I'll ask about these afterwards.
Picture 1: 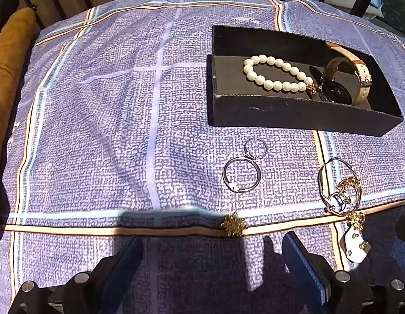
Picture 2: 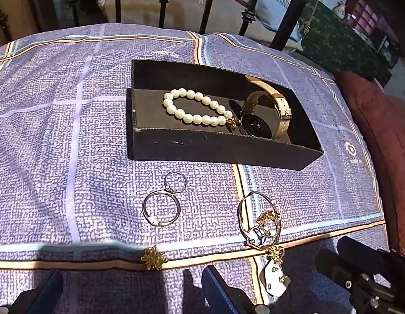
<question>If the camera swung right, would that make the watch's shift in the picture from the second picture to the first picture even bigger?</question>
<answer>no</answer>
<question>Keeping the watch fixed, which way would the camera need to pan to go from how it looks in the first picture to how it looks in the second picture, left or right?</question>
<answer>right</answer>
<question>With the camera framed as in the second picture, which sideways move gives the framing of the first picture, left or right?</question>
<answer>left</answer>
